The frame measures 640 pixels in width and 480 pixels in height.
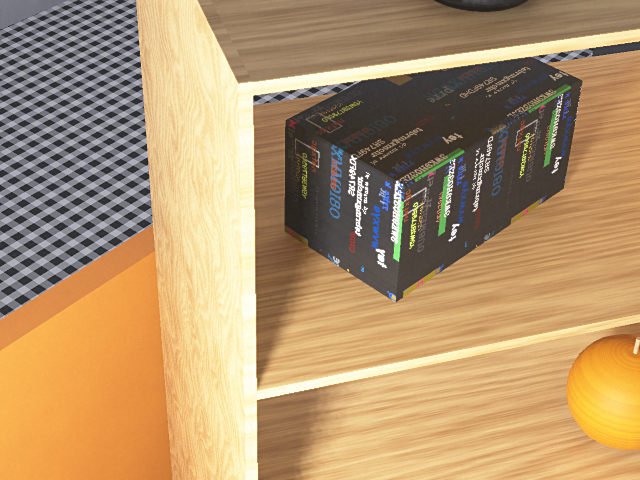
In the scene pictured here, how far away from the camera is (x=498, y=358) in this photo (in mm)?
760

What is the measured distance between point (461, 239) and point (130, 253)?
0.241 meters

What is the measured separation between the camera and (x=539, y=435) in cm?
71.0

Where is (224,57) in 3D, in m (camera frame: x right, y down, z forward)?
(-0.034, -0.065, 0.443)

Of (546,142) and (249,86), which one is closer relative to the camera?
(249,86)

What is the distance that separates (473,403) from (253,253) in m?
0.293

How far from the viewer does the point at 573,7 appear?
1.573 feet

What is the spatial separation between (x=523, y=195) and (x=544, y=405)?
0.170 metres

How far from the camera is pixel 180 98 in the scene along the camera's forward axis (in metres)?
0.554

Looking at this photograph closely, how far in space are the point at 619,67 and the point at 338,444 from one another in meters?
0.279

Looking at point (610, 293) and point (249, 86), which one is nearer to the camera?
point (249, 86)

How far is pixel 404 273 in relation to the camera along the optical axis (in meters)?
0.562

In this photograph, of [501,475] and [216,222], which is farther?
[501,475]

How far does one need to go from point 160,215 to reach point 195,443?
0.434 feet

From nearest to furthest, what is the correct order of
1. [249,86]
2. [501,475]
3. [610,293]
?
[249,86], [610,293], [501,475]

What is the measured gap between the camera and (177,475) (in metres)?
0.831

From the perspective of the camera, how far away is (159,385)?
813mm

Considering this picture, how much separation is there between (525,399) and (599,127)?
0.544ft

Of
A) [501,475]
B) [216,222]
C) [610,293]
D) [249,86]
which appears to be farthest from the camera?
[501,475]

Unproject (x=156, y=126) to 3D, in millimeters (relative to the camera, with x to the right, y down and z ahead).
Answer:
(-85, -59, 645)

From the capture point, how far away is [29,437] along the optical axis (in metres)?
0.729

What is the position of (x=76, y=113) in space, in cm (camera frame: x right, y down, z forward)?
(-49.8, -25.9, 254.2)

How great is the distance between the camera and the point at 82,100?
258.2 centimetres
